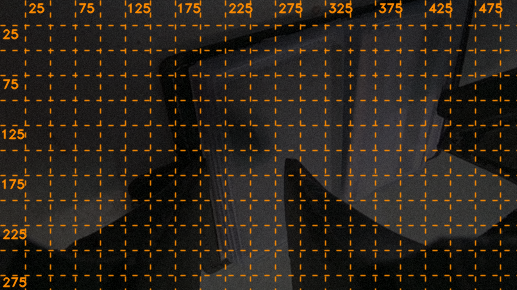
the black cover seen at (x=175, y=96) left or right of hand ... Left
